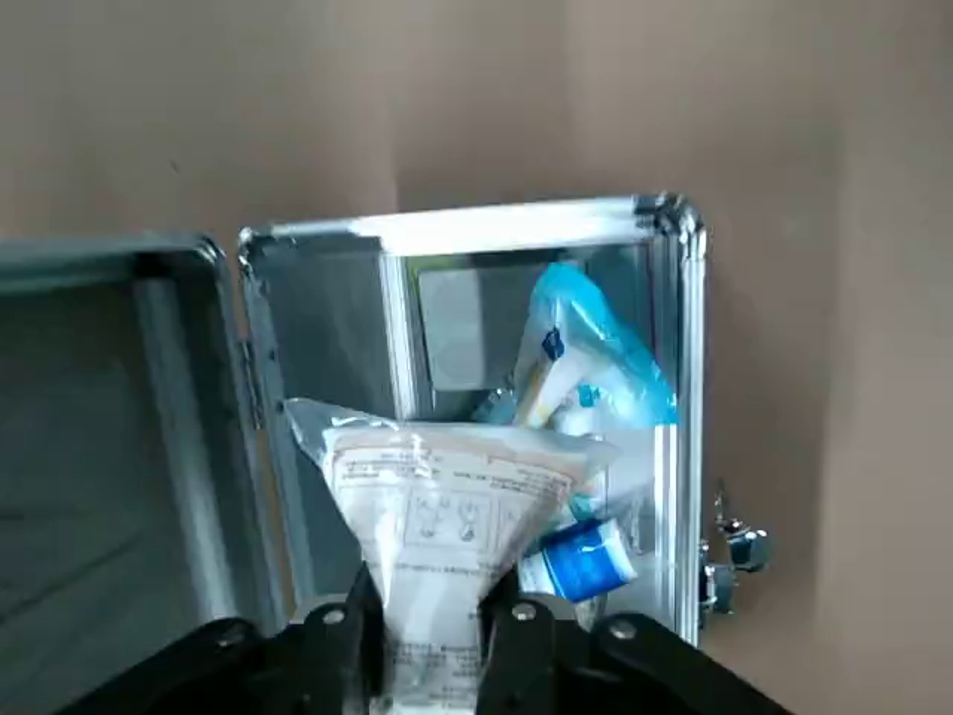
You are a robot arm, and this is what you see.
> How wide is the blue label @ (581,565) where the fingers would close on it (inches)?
Approximately 1.2 inches.
